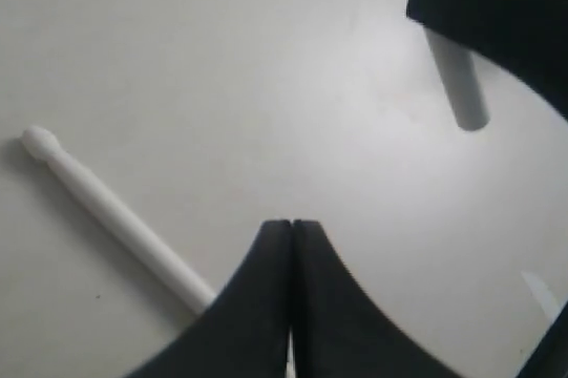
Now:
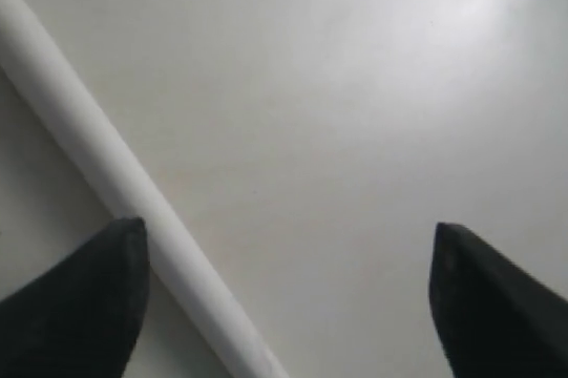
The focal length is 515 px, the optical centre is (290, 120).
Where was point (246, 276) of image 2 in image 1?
hidden
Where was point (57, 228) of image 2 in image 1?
[127, 288]
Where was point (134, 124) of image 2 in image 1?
[155, 226]
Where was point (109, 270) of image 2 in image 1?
on the gripper
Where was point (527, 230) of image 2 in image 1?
[443, 238]
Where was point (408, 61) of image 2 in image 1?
[314, 150]
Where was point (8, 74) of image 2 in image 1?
[88, 215]
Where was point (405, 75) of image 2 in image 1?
[315, 159]
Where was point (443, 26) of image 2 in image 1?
[333, 124]
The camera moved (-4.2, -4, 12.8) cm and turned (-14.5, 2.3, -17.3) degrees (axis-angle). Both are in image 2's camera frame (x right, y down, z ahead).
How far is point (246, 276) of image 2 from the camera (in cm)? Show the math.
In image 1: hidden, so can't triangulate
Depth ≈ 17.0 cm
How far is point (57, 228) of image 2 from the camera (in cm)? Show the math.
In image 1: (127, 288)
Lens distortion: small
With the camera's turn undone = (127, 288) rotated by (14.5, -2.3, 17.3) degrees = (88, 98)
Parallax in y = 98 - 228 = -130 px
Pixels from centre = 98 - 120 = -22 px
Depth = (focal length × move down - pixels from centre × move ahead) / parallax = (515 × (-4) - (-22) × 12.8) / (-130) = (-2060 - (-281.6)) / (-130) = -1778.4 / (-130) = 13.7 cm
